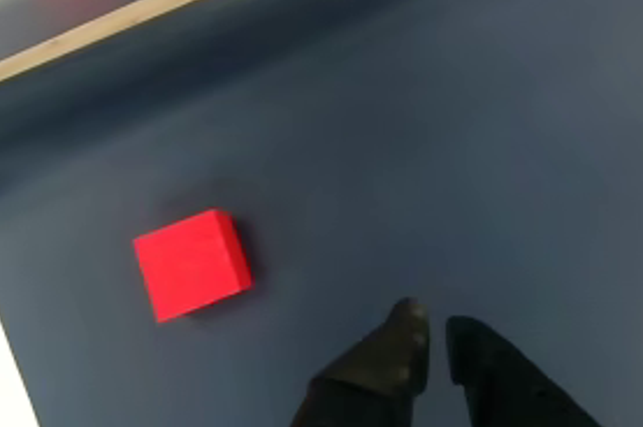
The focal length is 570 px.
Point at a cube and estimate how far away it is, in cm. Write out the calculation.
Location: (193, 268)
Edges: (178, 220), (209, 308)
Size in pixels = √((209 − 178)² + (308 − 220)²) = 93 px
Real size ≈ 3.2 cm
Depth = focal length × real size ÷ size in pixels = 570 × 3.2 ÷ 93 = 19.6 cm
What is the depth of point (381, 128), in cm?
23.6
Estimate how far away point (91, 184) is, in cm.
22.9
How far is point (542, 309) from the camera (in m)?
0.23
